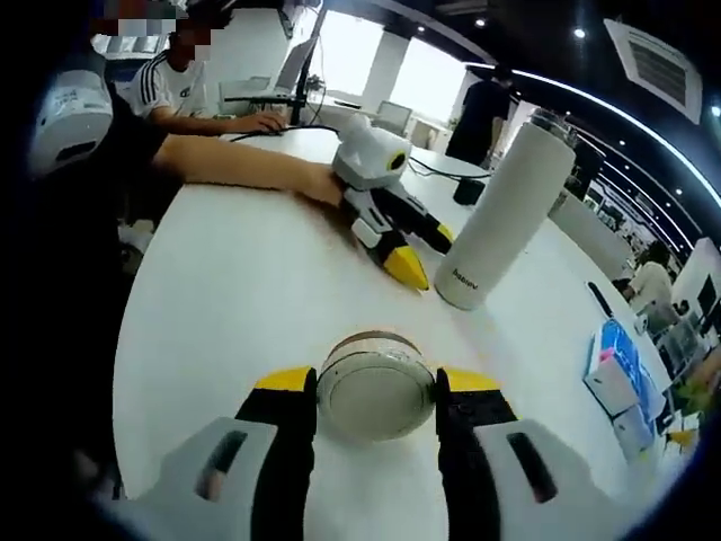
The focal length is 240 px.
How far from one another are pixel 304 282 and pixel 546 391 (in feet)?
0.918

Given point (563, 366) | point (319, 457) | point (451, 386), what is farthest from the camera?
point (563, 366)

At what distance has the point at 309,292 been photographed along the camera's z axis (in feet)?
0.662

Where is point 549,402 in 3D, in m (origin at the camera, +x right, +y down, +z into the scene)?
(0.185, 0.150, 0.165)

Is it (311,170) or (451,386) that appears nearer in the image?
(451,386)

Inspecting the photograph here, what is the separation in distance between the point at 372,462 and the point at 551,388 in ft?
0.690

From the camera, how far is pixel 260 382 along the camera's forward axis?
84 mm

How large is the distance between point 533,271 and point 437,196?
25.1cm

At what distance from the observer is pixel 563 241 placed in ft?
2.038

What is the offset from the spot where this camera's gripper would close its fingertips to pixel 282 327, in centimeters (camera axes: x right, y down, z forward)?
(-8.1, -0.4, 4.1)

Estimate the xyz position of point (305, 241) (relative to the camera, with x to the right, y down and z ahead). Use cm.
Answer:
(-7.3, -2.1, 25.1)

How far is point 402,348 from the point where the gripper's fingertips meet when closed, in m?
0.024

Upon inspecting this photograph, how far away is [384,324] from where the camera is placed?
0.200m

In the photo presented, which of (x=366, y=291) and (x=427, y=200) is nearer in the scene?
(x=366, y=291)

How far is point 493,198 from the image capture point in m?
0.176

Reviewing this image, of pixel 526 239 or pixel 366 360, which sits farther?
pixel 526 239

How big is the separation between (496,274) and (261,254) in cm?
22.7

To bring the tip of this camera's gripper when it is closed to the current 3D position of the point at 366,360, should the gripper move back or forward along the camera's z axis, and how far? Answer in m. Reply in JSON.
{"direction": "back", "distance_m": 0.029}

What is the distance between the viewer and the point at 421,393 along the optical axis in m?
0.099

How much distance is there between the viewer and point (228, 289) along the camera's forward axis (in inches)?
6.90

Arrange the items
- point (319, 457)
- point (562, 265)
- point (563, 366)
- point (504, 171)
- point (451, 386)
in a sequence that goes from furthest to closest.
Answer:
point (562, 265), point (563, 366), point (504, 171), point (319, 457), point (451, 386)

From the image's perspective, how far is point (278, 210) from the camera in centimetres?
28.2

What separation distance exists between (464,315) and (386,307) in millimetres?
87

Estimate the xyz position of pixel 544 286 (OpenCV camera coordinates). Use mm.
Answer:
(299, 45, 336)

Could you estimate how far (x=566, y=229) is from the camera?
2.803 ft

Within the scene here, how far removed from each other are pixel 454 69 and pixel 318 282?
18.500ft

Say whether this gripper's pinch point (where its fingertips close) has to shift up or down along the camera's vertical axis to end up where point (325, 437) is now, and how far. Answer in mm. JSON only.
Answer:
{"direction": "down", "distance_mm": 56}
